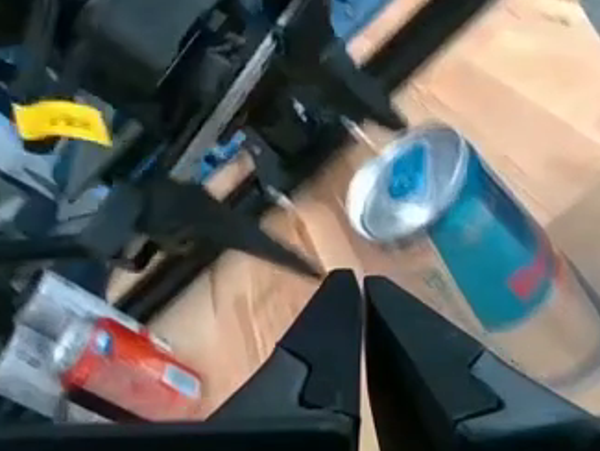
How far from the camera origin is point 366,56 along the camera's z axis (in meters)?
0.687

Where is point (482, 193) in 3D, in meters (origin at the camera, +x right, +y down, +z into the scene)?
(0.064, -0.011, 0.207)

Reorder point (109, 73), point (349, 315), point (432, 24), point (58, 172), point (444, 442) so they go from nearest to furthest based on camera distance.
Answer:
point (444, 442) → point (349, 315) → point (109, 73) → point (432, 24) → point (58, 172)

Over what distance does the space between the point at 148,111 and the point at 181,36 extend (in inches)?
2.03

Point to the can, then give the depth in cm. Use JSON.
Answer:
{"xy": [480, 259], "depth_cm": 21.7}

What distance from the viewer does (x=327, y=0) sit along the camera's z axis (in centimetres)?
28.3

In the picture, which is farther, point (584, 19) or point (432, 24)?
point (432, 24)

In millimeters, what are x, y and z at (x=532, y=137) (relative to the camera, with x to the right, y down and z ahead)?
(176, -66, 443)

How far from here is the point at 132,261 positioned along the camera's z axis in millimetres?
289

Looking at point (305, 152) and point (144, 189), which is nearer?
point (144, 189)

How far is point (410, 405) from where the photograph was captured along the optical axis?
74 millimetres

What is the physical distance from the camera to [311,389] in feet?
0.213

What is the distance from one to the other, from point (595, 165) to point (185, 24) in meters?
0.291

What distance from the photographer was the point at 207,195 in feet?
0.879

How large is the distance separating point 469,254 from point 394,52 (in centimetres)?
48.1

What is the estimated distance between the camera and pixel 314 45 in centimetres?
28.4

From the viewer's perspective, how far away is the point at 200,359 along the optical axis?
1.935 ft

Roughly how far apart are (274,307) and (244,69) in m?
0.307
